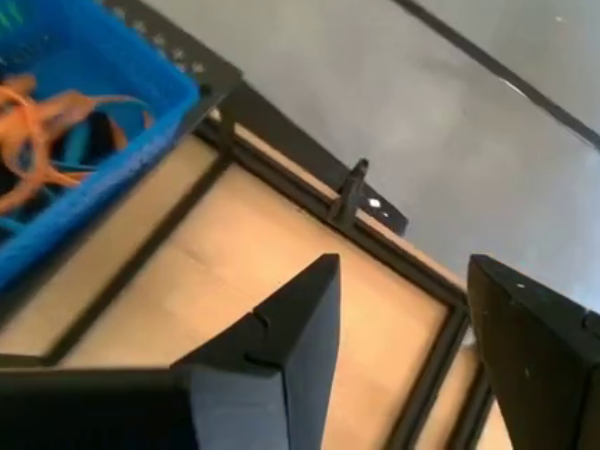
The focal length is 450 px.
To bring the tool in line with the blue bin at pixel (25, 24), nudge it left.
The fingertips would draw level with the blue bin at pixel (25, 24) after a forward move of 169 millimeters.
